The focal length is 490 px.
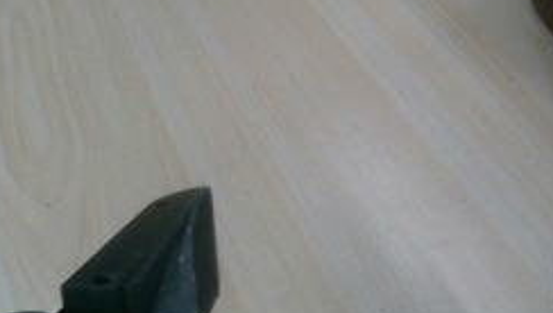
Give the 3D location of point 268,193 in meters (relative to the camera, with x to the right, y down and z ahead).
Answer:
(-0.002, 0.013, 0.175)

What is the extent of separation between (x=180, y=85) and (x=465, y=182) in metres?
0.123

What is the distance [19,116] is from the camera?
8.66 inches

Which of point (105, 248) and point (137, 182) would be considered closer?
point (105, 248)

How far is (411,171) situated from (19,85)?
0.173 metres

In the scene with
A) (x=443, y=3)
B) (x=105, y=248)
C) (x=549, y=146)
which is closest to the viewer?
(x=105, y=248)

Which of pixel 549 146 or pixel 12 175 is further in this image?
pixel 12 175

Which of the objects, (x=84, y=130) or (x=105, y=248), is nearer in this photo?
(x=105, y=248)

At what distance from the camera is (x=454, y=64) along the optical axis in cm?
19.4

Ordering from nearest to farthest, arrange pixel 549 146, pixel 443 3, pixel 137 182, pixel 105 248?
pixel 105 248 → pixel 549 146 → pixel 137 182 → pixel 443 3

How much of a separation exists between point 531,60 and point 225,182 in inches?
5.12

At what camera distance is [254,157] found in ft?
0.609

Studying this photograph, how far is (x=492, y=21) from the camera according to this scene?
205mm

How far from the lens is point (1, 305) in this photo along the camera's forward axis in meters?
0.168

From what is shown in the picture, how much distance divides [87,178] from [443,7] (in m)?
0.164

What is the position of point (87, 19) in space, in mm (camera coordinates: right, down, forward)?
(-89, -65, 255)

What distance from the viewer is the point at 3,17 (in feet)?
0.871

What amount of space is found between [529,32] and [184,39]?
0.151 metres

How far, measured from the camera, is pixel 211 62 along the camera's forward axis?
221 mm

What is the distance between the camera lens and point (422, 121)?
180 millimetres

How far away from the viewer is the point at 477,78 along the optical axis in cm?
18.8

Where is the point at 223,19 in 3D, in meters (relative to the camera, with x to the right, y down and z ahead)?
(-0.024, -0.064, 0.239)
